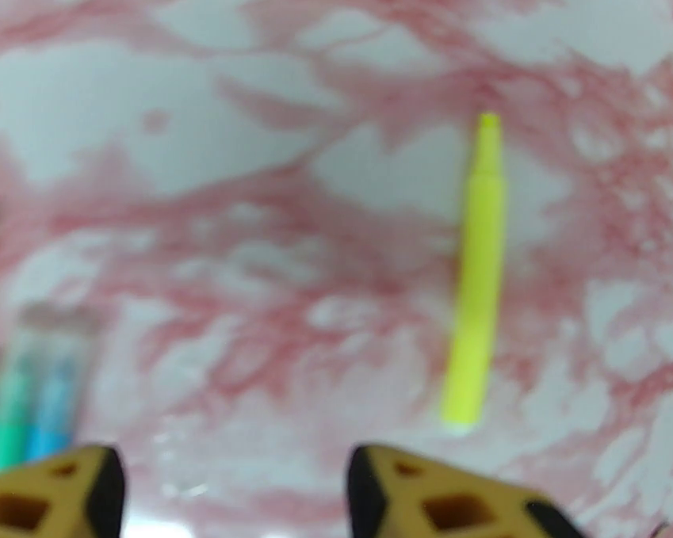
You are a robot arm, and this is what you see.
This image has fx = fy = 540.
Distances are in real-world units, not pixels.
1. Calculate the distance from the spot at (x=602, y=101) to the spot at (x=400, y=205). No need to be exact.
approximately 5 in
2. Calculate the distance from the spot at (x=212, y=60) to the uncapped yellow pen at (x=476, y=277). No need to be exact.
approximately 5 in
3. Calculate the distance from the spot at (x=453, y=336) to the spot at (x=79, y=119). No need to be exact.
approximately 6 in
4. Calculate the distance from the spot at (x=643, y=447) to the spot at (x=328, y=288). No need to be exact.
approximately 8 in
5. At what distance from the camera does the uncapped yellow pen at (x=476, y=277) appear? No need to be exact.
approximately 8 in
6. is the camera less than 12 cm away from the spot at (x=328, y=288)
no
